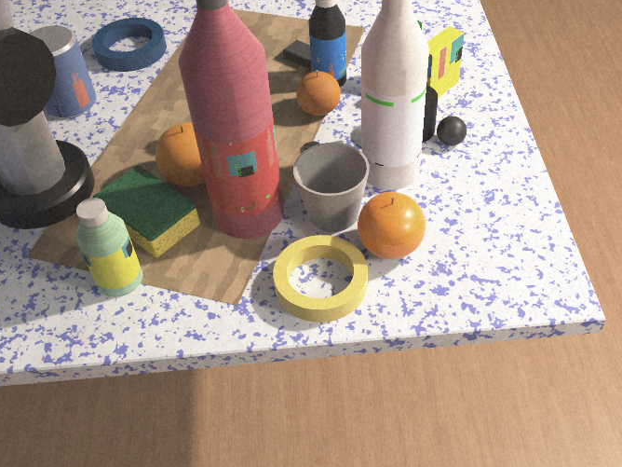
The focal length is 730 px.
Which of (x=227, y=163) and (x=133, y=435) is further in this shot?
(x=133, y=435)

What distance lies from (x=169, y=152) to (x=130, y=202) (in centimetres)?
7.8

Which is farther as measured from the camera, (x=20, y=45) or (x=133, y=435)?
(x=133, y=435)

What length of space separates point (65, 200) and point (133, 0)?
504 millimetres

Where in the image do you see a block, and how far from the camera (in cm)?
(298, 53), 110.9 cm

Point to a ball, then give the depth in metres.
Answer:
[452,130], 0.954 metres

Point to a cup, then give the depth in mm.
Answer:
(331, 177), 913 mm

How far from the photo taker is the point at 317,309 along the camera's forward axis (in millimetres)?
791

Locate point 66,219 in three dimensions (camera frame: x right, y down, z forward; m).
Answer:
(-0.307, -0.018, 0.932)

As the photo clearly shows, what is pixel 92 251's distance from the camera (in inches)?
30.93

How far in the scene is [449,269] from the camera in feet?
2.777

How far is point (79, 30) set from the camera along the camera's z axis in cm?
121.3

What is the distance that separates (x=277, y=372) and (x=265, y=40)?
2.472ft

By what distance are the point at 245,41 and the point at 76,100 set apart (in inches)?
16.54

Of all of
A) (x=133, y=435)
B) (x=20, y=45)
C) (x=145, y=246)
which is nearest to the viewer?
(x=20, y=45)

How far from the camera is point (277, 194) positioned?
872 mm

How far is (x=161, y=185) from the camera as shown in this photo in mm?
910

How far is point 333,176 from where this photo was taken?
91.3 centimetres

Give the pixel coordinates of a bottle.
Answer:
(232,116)

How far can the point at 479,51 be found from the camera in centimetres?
111.9

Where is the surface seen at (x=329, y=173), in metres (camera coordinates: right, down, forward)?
(0.023, -0.074, 0.910)
